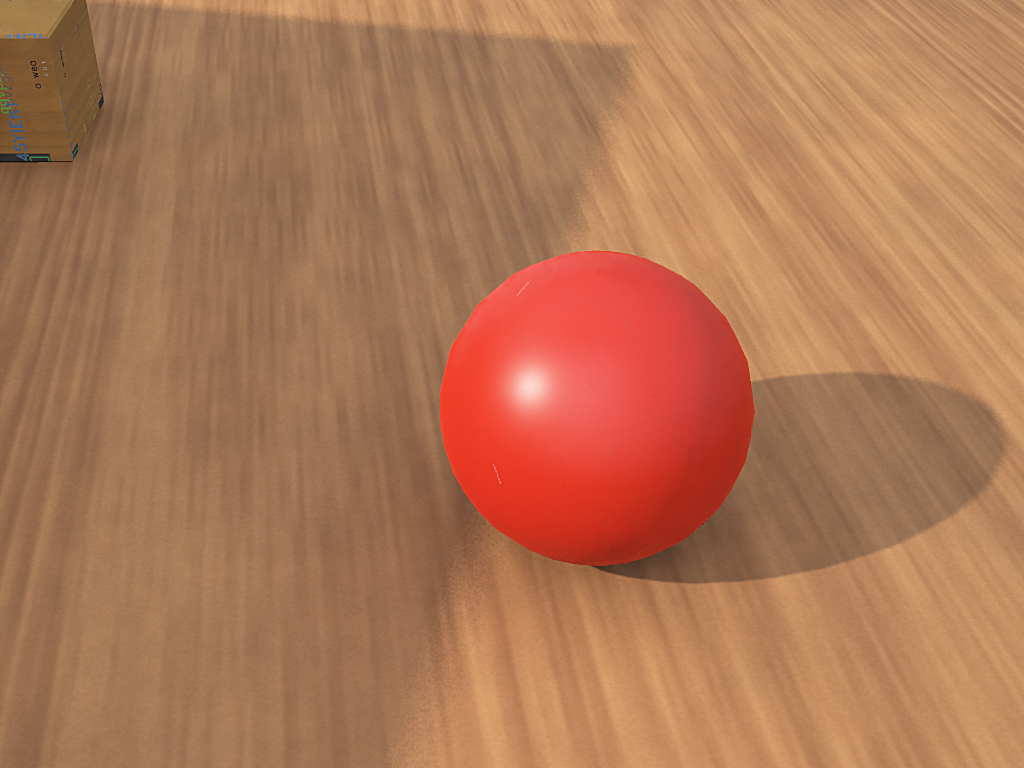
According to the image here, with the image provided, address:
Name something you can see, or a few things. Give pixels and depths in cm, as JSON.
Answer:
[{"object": "ball", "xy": [596, 408], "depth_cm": 20.6}]

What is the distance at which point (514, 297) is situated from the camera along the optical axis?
8.65 inches

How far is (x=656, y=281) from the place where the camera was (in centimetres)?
21.9

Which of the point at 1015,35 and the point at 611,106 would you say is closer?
the point at 611,106

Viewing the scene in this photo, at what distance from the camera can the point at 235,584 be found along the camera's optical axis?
236mm

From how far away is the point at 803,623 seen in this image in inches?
9.08

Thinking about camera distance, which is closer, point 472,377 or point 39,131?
point 472,377

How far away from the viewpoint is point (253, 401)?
283 millimetres

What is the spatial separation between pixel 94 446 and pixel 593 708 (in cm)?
12.2

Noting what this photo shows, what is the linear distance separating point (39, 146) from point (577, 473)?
236 millimetres

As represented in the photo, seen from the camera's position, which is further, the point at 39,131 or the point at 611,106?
the point at 611,106

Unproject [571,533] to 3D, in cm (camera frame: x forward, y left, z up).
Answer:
(21.6, -1.0, -2.5)

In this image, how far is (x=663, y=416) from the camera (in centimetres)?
20.8

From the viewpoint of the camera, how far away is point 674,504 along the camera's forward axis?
21.4 cm

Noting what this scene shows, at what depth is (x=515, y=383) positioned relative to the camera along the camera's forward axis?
21.1 cm

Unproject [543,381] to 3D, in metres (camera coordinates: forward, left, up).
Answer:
(0.209, -0.005, 0.000)

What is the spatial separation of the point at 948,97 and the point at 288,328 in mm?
246

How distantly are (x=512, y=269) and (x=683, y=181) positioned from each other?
72 millimetres
